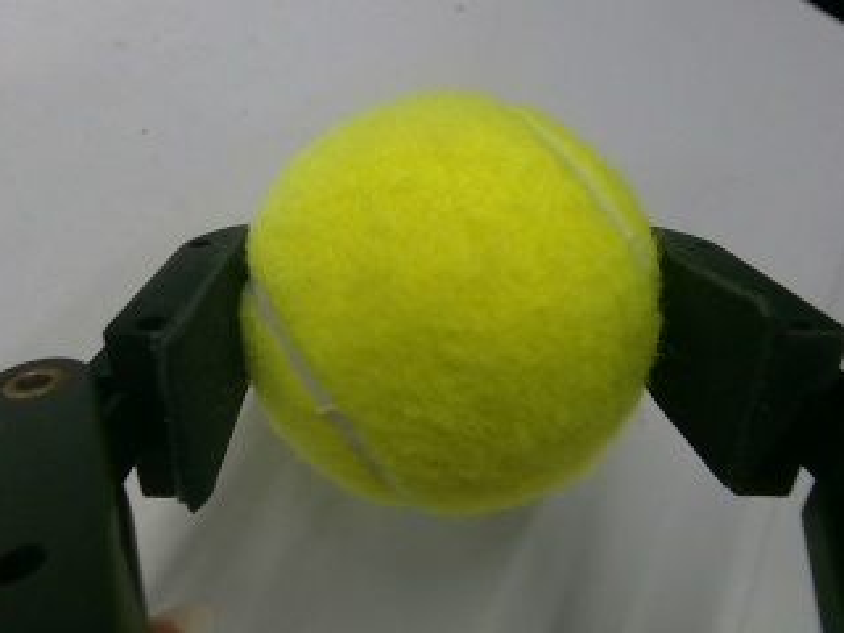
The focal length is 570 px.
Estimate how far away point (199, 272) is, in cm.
9.0
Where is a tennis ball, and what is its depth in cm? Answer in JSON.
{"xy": [449, 307], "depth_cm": 7.9}
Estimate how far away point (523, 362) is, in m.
0.080
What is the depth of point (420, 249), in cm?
8.1
